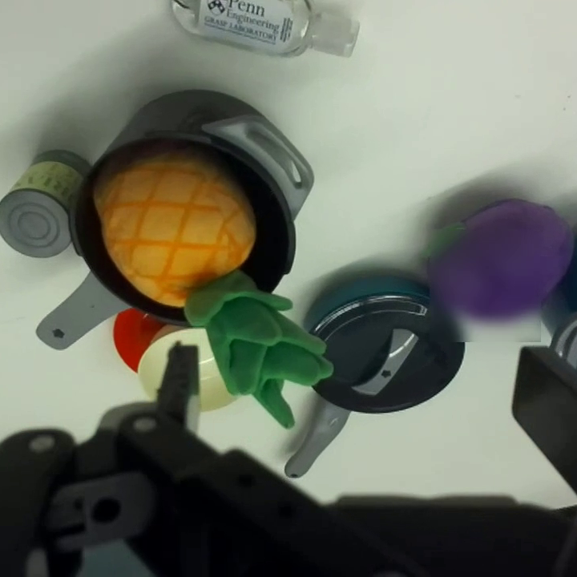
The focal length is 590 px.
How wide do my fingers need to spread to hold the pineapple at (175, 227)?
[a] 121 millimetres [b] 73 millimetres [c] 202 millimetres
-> [b] 73 millimetres
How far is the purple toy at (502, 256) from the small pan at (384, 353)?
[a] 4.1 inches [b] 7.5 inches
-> [a] 4.1 inches
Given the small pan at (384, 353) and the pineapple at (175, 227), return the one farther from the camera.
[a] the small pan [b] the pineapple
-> [a] the small pan
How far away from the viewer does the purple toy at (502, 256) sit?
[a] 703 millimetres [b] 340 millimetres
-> [b] 340 millimetres
